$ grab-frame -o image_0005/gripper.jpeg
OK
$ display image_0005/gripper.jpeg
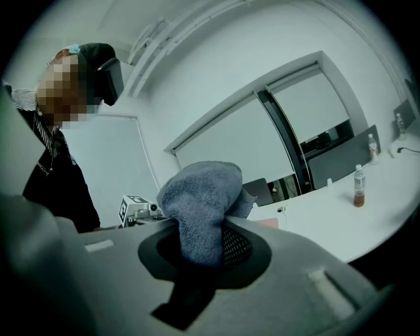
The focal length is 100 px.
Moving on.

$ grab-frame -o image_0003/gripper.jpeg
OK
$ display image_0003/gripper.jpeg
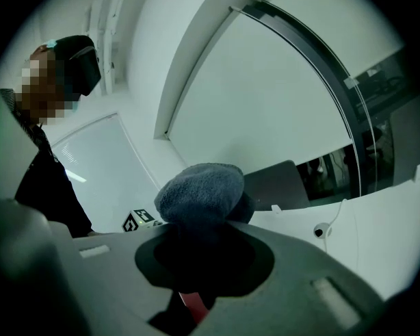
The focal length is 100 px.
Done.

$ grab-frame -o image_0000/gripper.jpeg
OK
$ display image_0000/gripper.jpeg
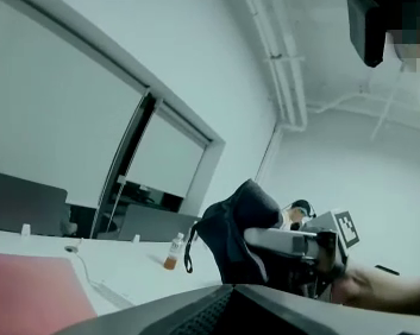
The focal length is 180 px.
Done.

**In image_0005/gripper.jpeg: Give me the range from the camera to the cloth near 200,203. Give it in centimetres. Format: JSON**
{"result_cm": 8.8}

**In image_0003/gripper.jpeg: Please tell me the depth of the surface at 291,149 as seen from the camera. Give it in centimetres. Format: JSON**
{"result_cm": 41.0}

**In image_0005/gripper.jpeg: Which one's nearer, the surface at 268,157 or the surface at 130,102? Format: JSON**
{"result": "surface at 268,157"}

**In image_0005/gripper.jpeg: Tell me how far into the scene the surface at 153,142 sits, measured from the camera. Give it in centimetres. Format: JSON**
{"result_cm": 119.9}

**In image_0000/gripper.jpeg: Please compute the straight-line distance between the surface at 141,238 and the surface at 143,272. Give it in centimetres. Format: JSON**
{"result_cm": 35.2}

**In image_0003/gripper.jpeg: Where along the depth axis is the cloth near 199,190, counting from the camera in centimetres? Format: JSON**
{"result_cm": 9.4}

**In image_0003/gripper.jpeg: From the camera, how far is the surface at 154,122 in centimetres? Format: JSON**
{"result_cm": 86.0}

